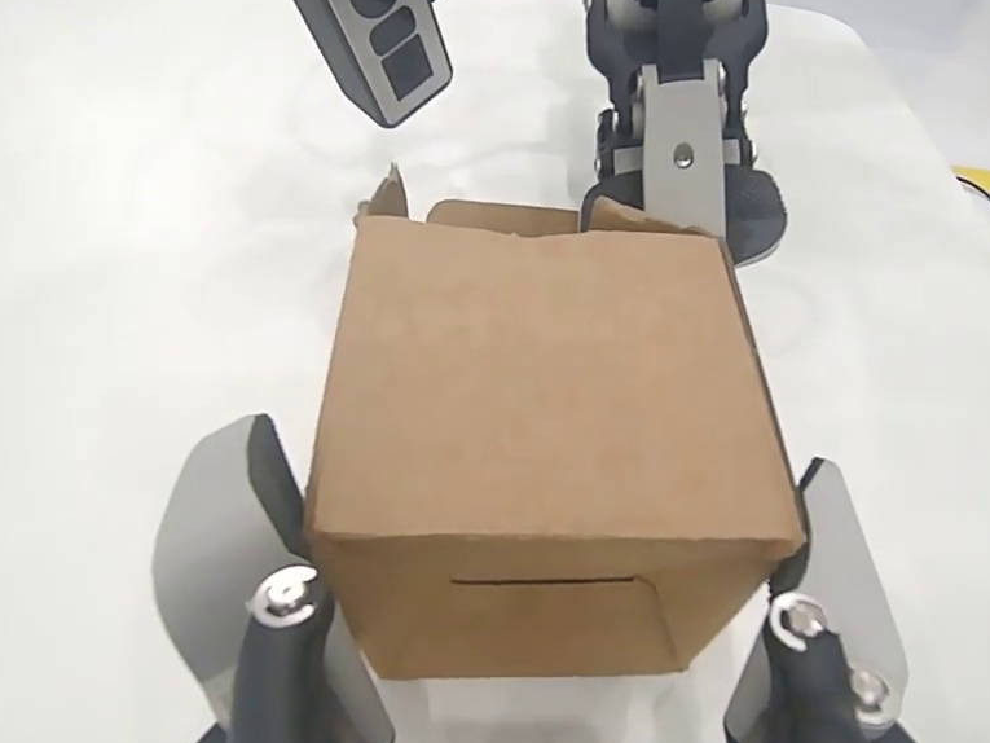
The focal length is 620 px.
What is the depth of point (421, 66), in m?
0.21
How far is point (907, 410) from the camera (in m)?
0.23
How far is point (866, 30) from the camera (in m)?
1.88
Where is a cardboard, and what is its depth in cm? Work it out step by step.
Position in the image: (550, 470)
Opposite edges: (320, 416), (792, 481)
Size in the image = √((792 − 320)² + (481 − 416)²) = 476 px
True size ≈ 8.0 cm
Distance from the camera = focal length × true size / size in the image = 620 × 8.0 / 476 = 10.4 cm
